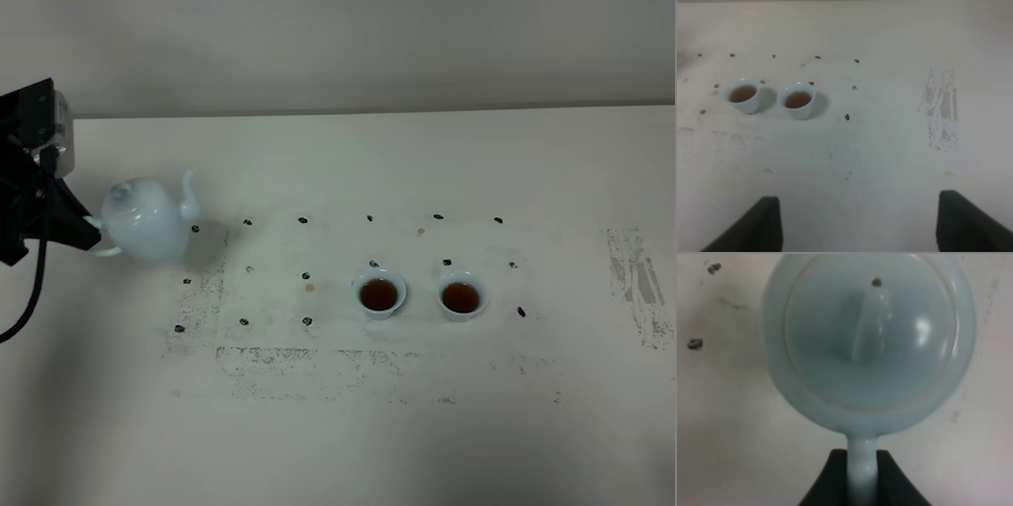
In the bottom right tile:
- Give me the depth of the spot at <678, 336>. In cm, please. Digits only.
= 27.5
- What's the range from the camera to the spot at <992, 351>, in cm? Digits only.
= 30.3
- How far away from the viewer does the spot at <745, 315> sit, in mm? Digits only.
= 286
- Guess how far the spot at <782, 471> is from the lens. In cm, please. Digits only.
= 26.9
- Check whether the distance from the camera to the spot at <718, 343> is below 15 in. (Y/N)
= Y
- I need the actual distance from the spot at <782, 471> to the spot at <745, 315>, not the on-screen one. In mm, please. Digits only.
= 135
